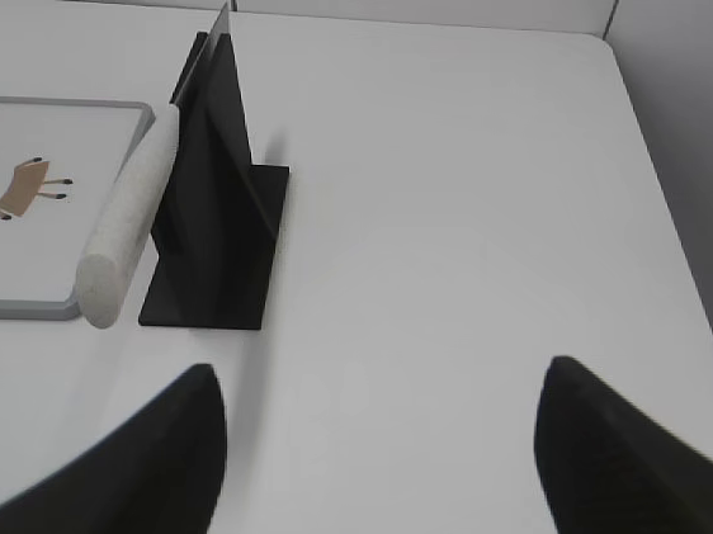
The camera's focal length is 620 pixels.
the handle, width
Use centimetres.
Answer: about 2.1 centimeters
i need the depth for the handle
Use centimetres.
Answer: about 26.3 centimeters
